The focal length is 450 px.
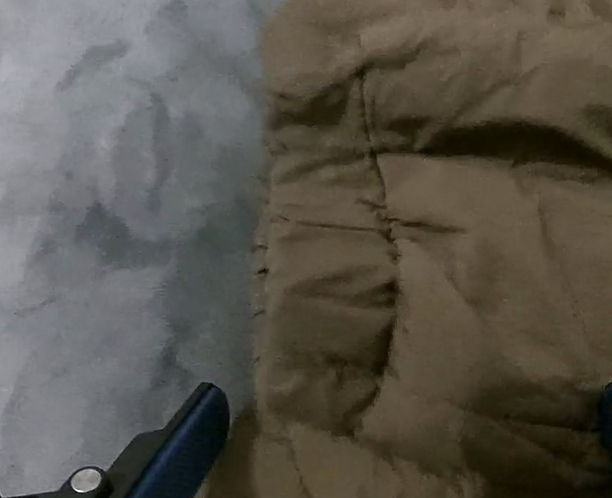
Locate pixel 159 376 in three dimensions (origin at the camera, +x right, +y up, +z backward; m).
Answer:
(-0.052, -0.042, -0.145)

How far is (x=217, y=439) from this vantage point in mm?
108

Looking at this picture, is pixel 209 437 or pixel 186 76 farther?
pixel 186 76

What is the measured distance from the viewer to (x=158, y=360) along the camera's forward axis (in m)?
0.148

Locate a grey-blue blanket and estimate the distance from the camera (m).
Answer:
(46, 198), 0.188 m

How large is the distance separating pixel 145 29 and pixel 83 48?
46mm

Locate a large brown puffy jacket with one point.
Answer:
(554, 234)

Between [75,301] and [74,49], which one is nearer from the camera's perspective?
[75,301]

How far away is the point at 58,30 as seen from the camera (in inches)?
10.08

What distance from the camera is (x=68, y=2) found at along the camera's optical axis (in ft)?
0.895

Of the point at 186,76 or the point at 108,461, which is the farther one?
the point at 186,76

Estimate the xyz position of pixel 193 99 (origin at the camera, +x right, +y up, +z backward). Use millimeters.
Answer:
(-55, 69, -198)

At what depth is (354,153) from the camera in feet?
0.451

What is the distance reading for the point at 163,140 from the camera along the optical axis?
19.0cm

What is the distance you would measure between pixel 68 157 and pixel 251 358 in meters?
0.139

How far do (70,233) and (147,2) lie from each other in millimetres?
164

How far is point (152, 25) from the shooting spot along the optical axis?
0.233 metres

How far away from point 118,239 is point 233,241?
1.99 inches

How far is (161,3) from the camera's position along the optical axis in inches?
9.54
